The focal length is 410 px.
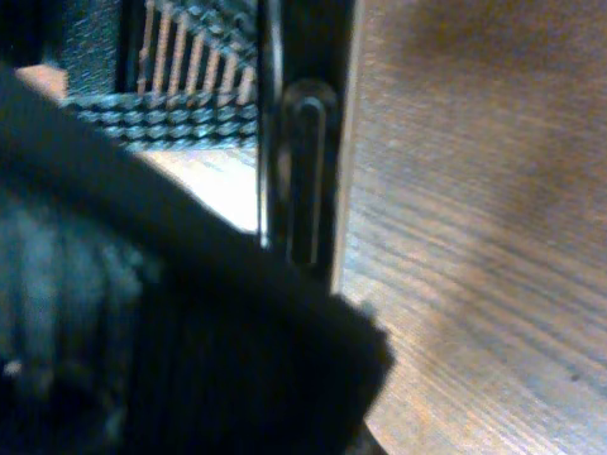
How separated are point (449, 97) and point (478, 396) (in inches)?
3.76

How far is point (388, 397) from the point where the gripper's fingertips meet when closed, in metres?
0.071

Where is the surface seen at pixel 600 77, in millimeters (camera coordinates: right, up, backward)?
(77, 39, -106)

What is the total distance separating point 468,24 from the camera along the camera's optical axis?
0.123 m

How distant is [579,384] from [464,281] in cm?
4.1

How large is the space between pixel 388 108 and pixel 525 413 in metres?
0.106

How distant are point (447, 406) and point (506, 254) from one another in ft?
0.183

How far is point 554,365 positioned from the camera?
11.8 centimetres

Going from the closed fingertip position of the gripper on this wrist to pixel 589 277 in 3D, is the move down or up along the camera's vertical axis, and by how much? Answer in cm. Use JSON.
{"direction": "up", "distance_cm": 2.1}

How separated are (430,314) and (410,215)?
3.4cm

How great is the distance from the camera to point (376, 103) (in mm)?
142

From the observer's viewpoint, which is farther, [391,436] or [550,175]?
[391,436]

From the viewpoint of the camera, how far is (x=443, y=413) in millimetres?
139

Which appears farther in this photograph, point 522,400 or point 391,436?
point 391,436

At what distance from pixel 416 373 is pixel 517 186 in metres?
0.071

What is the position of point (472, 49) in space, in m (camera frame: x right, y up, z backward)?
(0.051, 0.053, -0.123)

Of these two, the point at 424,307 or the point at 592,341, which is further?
the point at 424,307

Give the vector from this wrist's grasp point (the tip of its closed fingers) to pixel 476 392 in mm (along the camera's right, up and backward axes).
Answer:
(56, -19, -37)

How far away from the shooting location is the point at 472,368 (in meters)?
0.132

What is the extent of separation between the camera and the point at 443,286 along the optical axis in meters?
0.135

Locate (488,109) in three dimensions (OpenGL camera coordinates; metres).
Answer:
(0.055, 0.035, -0.122)

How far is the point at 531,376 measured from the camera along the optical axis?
0.122m

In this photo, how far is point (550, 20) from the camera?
0.362 feet

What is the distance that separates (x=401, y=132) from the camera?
0.454ft
